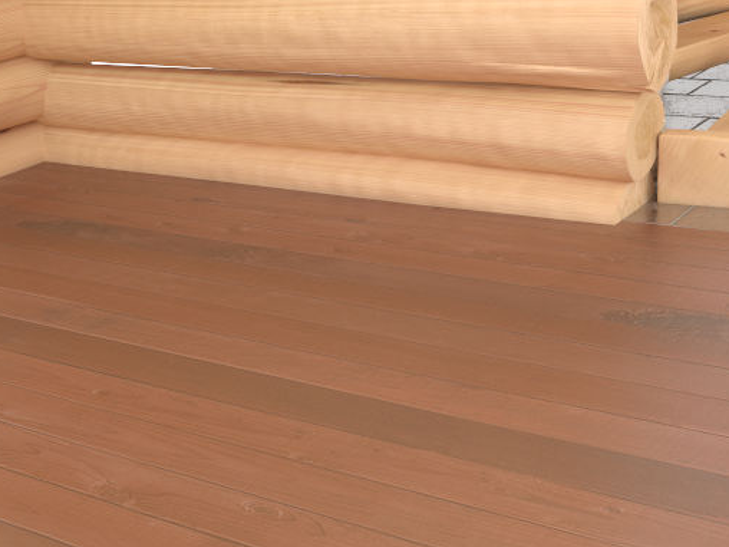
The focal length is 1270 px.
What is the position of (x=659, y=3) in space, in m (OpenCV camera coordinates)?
(1.06, -0.97, 4.73)

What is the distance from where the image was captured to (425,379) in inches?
143

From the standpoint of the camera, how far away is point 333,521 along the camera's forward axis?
9.57 feet

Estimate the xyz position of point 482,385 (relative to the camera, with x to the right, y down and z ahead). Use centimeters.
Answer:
(33, 31, 357)

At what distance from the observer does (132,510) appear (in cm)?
302

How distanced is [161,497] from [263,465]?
277 millimetres

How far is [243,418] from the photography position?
3.46 meters

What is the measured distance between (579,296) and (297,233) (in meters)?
1.29

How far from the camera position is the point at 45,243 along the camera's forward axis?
5107mm

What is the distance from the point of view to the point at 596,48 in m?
4.65

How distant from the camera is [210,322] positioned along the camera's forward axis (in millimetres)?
4157

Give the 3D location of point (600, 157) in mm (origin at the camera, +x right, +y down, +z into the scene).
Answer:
(870, -427, 4798)

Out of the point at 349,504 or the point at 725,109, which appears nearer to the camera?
the point at 349,504

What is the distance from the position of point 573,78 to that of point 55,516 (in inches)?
106

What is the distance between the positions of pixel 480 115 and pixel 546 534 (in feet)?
8.36

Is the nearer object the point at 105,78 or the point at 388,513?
the point at 388,513

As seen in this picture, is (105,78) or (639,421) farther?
(105,78)

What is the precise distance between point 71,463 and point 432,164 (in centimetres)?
245

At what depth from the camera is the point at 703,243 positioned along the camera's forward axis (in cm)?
457

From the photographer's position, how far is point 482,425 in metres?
3.33

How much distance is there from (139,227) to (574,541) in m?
2.92

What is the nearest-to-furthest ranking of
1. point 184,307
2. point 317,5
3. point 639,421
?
point 639,421 < point 184,307 < point 317,5

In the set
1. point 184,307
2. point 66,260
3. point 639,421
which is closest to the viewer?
point 639,421
